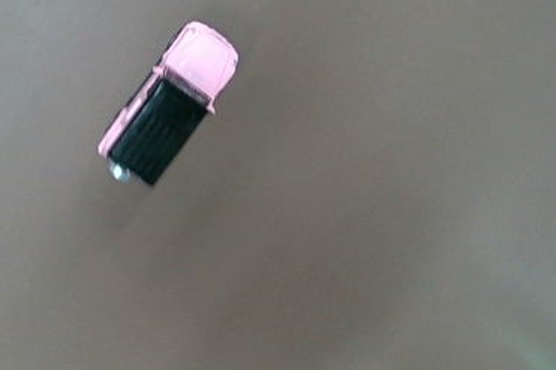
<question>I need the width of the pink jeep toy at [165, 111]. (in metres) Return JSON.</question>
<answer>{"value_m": 0.051}</answer>
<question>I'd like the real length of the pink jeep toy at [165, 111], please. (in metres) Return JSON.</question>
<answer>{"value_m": 0.134}</answer>
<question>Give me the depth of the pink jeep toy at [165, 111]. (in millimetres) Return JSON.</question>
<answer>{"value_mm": 429}</answer>
